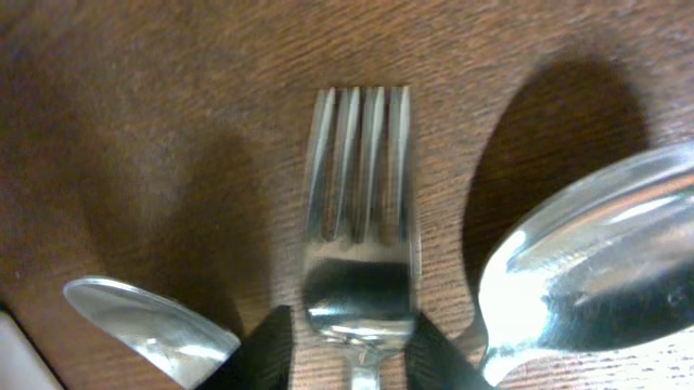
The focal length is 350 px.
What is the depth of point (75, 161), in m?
0.103
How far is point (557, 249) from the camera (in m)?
0.075
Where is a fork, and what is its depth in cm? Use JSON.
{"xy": [360, 275], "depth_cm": 8.5}
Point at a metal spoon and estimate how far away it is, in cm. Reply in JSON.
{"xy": [587, 286], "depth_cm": 7.7}
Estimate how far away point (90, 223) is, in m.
0.109
